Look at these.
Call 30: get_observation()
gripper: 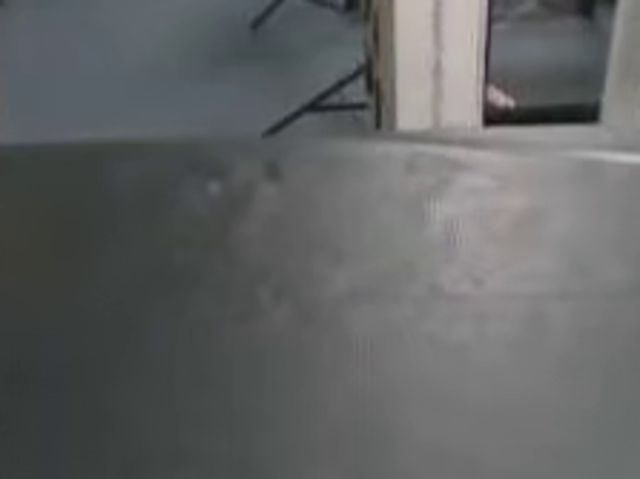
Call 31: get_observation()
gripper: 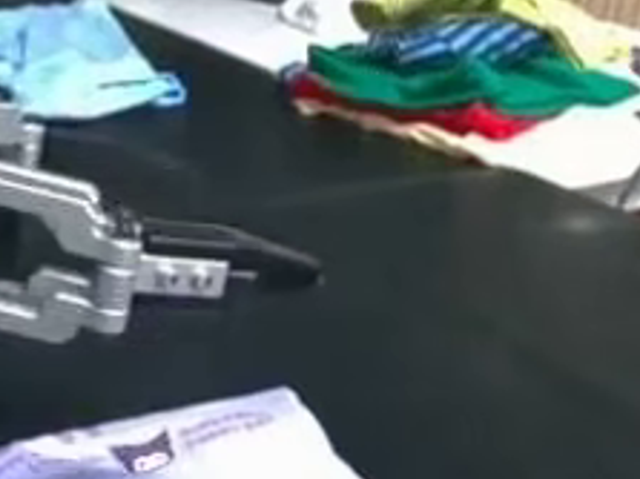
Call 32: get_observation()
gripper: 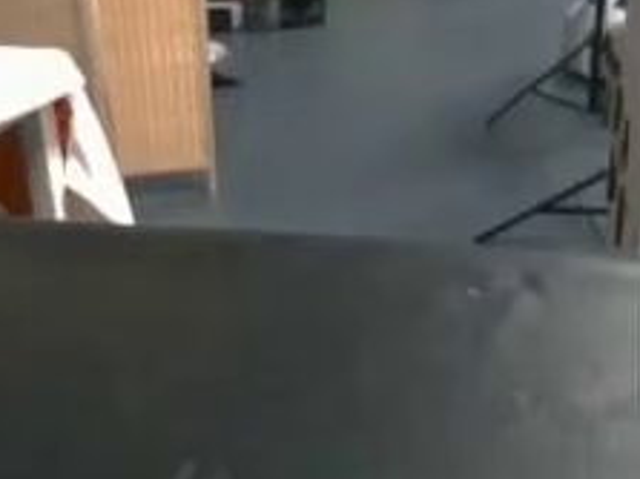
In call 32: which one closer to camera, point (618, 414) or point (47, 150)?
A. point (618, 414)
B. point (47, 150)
A
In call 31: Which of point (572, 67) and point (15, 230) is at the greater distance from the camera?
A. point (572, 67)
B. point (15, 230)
A
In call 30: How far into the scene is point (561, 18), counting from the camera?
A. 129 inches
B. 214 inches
A
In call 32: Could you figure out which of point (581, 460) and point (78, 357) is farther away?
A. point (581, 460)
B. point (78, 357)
B
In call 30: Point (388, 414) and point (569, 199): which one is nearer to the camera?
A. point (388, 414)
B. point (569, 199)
A
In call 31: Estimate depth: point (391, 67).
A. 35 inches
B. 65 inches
A
